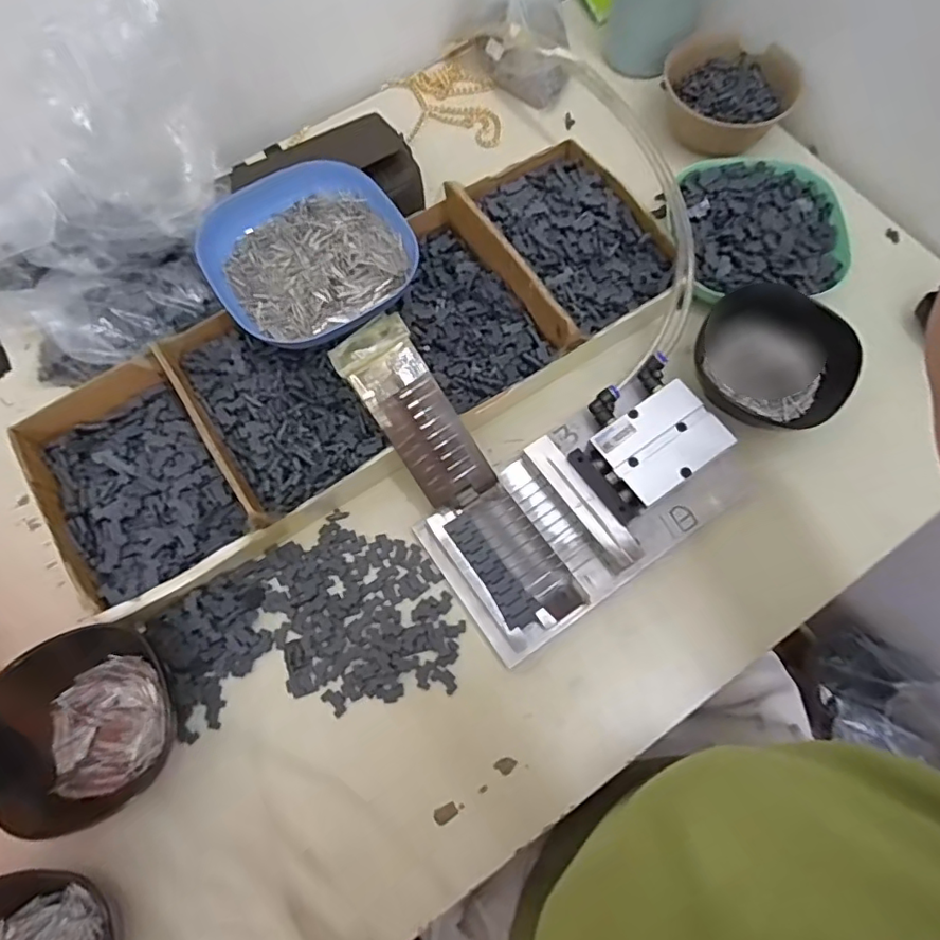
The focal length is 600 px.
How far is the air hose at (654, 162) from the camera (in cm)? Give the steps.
Edges: (511, 29), (623, 389)
Actual span ≈ 30.0 cm
Apparent span = √((623 − 511)² + (389 − 29)²) = 377 px
Depth = focal length × actual span ÷ apparent span = 600 × 30.0 ÷ 377 = 47.7 cm
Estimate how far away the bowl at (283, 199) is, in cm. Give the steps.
Edges: (221, 304), (392, 201)
Actual span ≈ 15.0 cm
Apparent span = √((392 − 221)² + (304 − 201)²) = 200 px
Depth = focal length × actual span ÷ apparent span = 600 × 15.0 ÷ 200 = 45.0 cm
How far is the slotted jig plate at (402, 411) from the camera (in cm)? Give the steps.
Edges: (358, 329), (472, 501)
Actual span ≈ 14.1 cm
Apparent span = √((472 − 358)² + (501 − 329)²) = 206 px
Depth = focal length × actual span ÷ apparent span = 600 × 14.1 ÷ 206 = 41.1 cm
